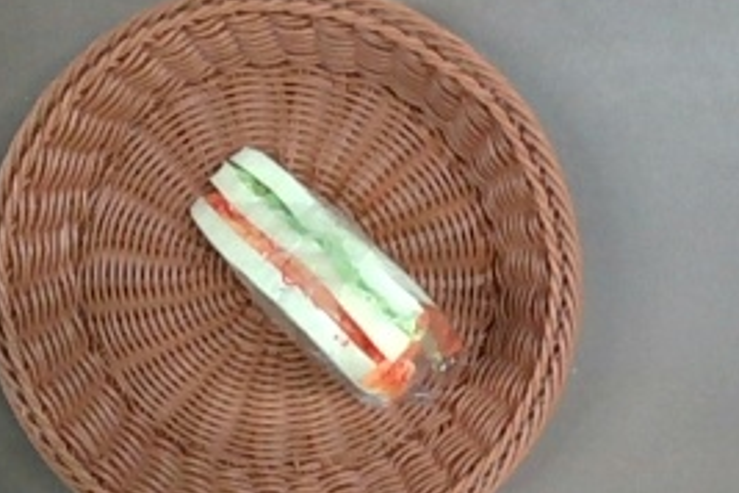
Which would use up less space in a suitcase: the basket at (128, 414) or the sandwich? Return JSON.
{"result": "the sandwich"}
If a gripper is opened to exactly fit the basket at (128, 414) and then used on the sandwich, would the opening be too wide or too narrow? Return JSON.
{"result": "too wide"}
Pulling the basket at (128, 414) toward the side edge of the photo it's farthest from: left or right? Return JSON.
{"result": "right"}
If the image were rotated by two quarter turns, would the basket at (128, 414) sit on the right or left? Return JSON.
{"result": "right"}
